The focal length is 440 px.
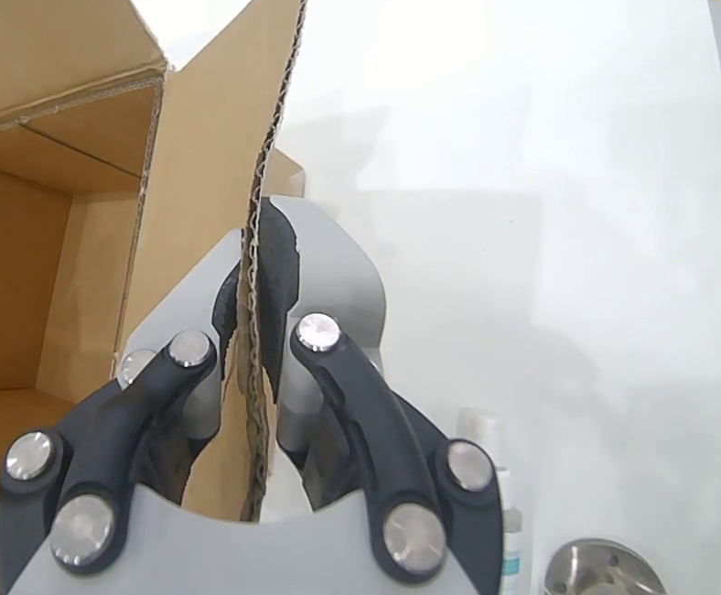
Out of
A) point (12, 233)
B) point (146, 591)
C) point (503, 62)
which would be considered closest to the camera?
point (146, 591)

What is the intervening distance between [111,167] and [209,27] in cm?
18.1

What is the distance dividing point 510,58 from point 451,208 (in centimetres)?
10.8

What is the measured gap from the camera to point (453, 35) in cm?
30.6

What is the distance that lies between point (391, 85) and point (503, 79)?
77mm

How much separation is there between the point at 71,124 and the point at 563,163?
0.325 m

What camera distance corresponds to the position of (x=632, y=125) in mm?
268

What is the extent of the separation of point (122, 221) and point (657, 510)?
0.442 m

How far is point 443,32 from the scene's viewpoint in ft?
1.013

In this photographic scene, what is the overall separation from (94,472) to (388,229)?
266mm

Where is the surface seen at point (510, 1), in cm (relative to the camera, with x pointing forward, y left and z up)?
(29.4, -10.5, 20.1)

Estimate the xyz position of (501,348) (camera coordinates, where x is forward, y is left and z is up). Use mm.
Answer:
(283, -80, -29)

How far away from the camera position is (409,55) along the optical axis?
1.037ft

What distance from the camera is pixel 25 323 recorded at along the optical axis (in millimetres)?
391

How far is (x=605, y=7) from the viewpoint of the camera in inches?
10.83

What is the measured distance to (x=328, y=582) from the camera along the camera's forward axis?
0.062 meters

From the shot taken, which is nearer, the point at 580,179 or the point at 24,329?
the point at 580,179

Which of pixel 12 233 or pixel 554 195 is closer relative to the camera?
pixel 554 195

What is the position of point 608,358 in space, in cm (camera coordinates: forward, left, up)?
(26.5, -13.0, -3.1)

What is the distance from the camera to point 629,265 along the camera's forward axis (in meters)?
0.265

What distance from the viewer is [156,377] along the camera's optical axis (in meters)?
0.079

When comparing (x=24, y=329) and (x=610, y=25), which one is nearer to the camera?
(x=610, y=25)

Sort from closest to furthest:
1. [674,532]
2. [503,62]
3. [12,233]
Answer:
[674,532]
[503,62]
[12,233]
